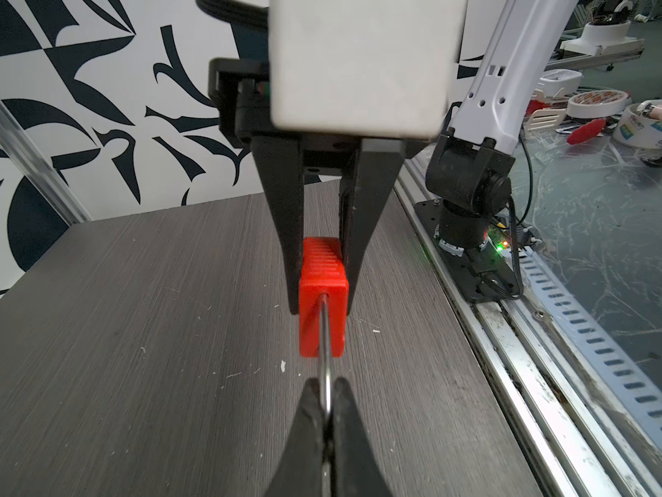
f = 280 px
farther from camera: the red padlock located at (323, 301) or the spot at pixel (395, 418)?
spot at pixel (395, 418)
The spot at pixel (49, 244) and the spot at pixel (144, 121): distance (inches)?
13.0
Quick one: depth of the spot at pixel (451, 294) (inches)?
14.4
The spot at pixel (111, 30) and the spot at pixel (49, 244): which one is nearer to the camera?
spot at pixel (111, 30)
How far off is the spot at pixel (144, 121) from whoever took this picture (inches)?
21.6
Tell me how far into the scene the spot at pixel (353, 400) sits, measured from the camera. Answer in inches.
3.3
